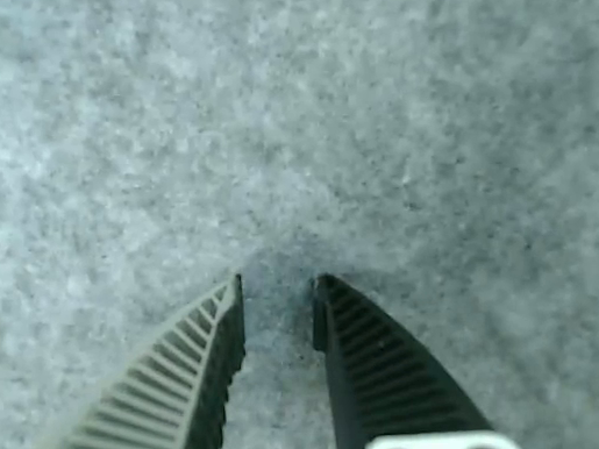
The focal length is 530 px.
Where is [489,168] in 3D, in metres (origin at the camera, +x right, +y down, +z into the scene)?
(0.047, -0.014, 0.132)

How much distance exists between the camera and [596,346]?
147 millimetres

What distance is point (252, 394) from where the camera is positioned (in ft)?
0.486

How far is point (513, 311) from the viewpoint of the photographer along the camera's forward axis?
0.470ft

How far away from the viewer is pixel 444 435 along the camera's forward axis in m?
0.083

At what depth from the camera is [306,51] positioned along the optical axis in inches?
4.83

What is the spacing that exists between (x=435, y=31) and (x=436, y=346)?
8.1cm

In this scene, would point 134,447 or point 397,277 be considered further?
point 397,277

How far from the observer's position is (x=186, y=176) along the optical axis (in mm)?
130

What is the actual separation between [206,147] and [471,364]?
9.3cm

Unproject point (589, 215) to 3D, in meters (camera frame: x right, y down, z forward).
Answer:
(0.073, -0.002, 0.135)

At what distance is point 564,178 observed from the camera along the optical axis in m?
0.133

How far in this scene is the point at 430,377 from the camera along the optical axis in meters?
0.100

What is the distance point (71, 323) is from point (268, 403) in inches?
2.28

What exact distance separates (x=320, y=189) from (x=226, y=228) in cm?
2.6

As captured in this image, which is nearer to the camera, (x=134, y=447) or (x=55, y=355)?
(x=134, y=447)

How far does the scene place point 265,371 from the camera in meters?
0.146

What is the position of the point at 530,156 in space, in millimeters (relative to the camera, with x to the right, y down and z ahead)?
(57, -17, 131)

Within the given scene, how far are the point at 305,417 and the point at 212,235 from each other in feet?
0.193
